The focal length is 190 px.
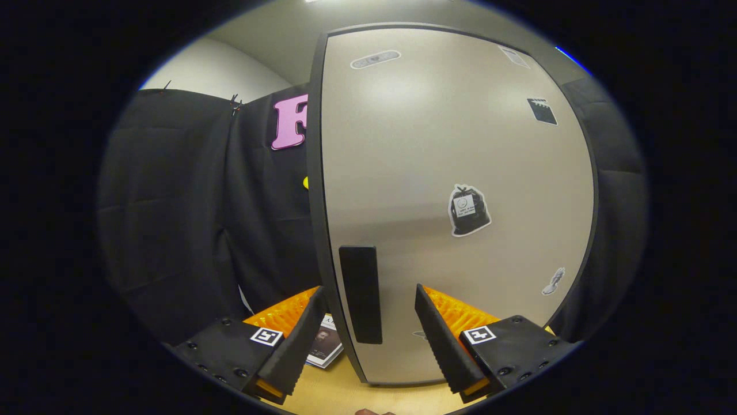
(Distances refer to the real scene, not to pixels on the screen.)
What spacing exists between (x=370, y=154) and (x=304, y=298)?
0.492ft

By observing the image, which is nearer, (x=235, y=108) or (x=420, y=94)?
(x=420, y=94)

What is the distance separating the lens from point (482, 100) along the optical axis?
0.132 m

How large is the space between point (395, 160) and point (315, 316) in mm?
160

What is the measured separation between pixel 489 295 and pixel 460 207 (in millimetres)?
127

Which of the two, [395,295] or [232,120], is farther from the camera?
[232,120]

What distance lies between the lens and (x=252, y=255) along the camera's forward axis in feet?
2.553

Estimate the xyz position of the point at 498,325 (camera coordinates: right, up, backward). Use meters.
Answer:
(0.068, -0.068, -0.061)

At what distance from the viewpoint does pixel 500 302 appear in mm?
159

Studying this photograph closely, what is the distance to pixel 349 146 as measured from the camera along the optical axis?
16.4 cm

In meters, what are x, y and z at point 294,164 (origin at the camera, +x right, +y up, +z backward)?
(-0.331, 0.235, -0.743)

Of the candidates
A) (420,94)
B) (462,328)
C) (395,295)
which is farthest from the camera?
(395,295)

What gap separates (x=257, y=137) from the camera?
2.343 feet

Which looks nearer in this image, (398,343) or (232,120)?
(398,343)

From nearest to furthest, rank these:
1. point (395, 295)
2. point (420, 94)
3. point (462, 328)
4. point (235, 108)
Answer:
point (462, 328)
point (420, 94)
point (395, 295)
point (235, 108)

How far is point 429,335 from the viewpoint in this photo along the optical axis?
94mm

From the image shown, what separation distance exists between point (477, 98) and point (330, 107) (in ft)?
0.512

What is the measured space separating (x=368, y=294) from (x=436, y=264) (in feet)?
0.236

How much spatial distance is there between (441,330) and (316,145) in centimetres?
20.0

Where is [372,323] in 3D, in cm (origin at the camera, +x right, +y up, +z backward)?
(0.3, -13.1, -15.8)

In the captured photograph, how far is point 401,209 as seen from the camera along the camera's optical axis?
16.4 cm

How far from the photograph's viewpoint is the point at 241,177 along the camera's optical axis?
0.736 m

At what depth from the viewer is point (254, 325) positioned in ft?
0.218
